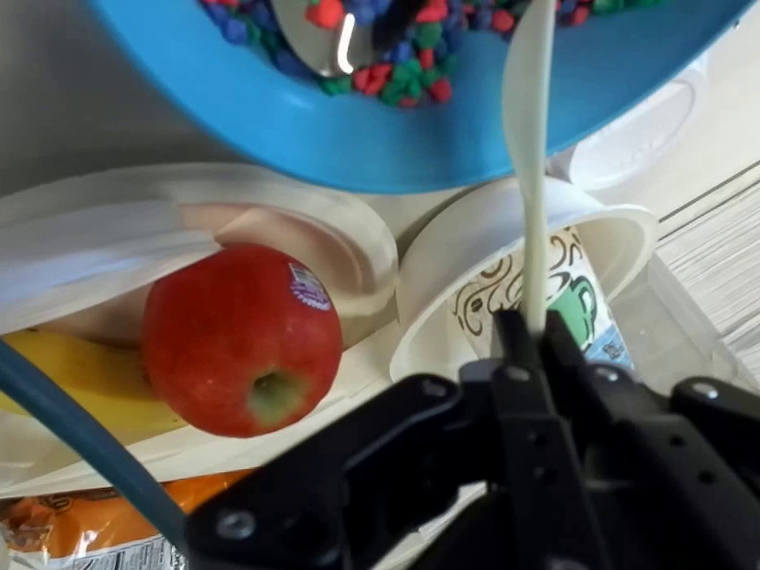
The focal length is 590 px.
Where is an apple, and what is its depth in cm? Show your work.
Location: (241, 323)
Opposite edges: (151, 385), (331, 302)
Apparent size = √((331 − 151)² + (385 − 302)²) = 198 px
Real size ≈ 7.2 cm
Depth = focal length × real size / apparent size = 590 × 7.2 / 198 = 21.5 cm
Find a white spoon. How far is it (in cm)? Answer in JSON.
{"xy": [530, 57], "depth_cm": 14.4}
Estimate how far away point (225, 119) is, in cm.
11.9
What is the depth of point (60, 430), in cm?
14.6
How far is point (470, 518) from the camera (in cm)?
9.1
